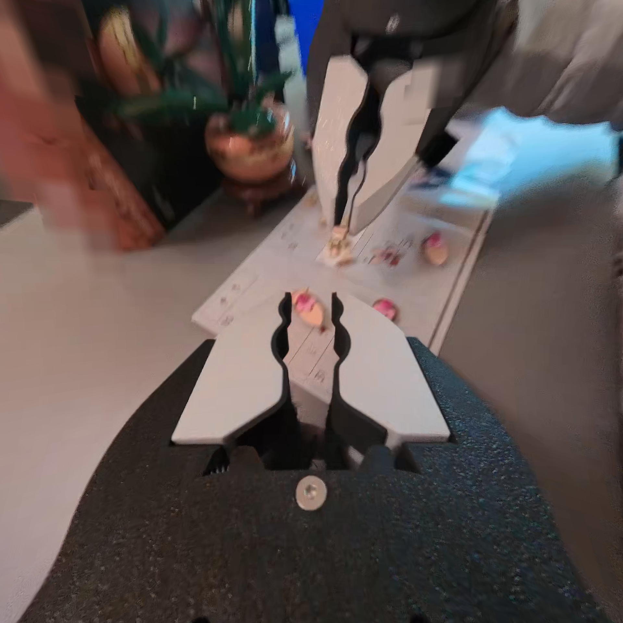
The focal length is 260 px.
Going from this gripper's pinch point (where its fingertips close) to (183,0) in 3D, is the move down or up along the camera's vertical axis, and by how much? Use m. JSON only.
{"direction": "up", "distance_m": 0.230}

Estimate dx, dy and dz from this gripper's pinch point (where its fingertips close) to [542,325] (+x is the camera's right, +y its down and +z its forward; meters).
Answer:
(0.165, 0.019, 0.043)

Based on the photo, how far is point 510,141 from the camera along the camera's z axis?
30.9 cm

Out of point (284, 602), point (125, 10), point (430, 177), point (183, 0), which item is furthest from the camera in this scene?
point (430, 177)

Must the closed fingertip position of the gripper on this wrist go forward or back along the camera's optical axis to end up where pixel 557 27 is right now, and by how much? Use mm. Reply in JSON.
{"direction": "forward", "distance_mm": 34}

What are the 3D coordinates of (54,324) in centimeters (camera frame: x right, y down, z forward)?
(-21.4, 1.1, 21.8)

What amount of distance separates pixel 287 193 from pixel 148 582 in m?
0.30

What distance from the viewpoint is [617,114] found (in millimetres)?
209

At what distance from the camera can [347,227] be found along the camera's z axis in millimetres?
167

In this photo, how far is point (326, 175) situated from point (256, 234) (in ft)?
0.38

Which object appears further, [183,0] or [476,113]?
[476,113]

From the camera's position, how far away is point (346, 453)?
0.15 metres

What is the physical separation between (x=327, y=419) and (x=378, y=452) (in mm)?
112

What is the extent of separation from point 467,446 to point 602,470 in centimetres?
15.6

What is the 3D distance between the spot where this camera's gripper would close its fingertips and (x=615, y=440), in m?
0.19

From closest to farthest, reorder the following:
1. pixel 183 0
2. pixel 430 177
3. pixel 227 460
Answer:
pixel 227 460 < pixel 183 0 < pixel 430 177

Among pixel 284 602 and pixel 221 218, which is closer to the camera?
pixel 284 602

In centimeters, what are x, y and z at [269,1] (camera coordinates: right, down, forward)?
(-4.2, -31.1, 26.2)

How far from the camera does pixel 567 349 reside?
0.18 meters

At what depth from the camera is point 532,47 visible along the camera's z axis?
18.5 cm

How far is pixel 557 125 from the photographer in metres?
0.32

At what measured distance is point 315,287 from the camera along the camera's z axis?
0.717ft

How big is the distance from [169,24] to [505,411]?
363mm

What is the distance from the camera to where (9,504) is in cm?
15.3

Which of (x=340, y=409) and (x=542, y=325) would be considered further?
(x=542, y=325)

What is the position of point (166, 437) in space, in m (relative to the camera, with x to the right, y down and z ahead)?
(-0.035, 0.031, 0.064)
